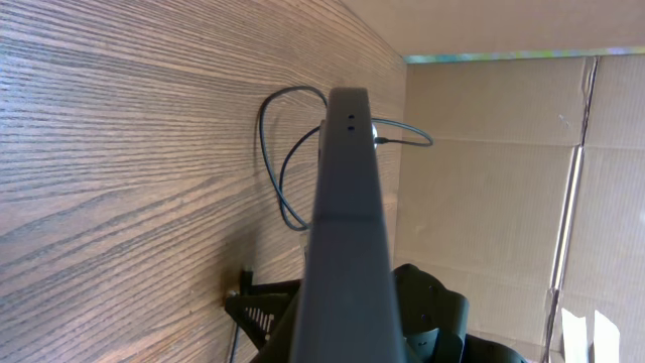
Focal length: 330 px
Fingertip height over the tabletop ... 20cm
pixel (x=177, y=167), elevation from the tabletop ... 0cm
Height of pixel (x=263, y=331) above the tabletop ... 5cm
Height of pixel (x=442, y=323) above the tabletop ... 22cm
